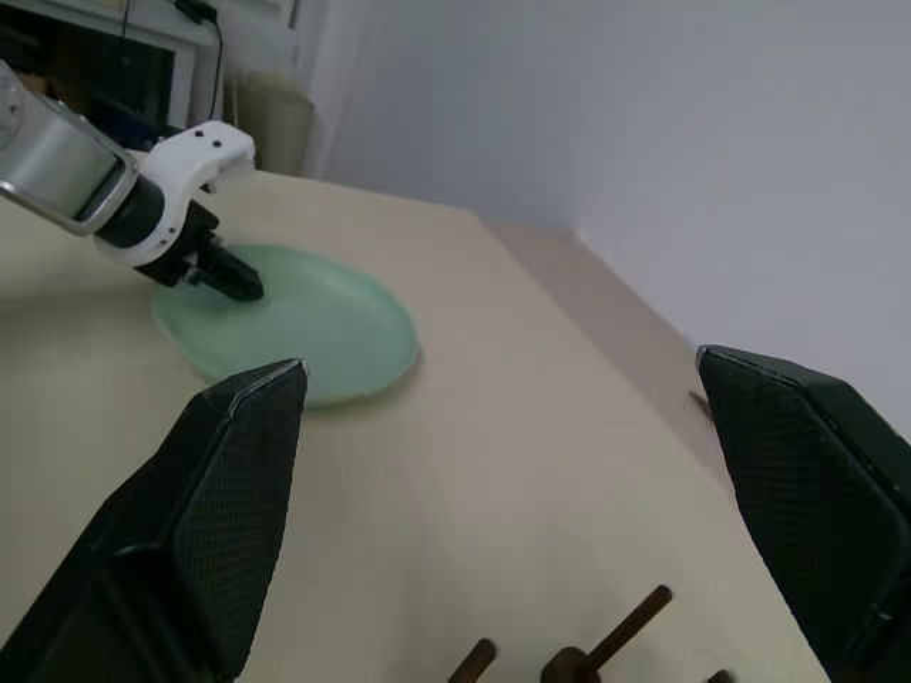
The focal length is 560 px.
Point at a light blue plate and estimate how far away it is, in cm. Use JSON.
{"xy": [323, 313], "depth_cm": 48.4}
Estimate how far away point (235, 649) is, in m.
0.070
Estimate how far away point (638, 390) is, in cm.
58.9
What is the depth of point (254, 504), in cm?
7.6
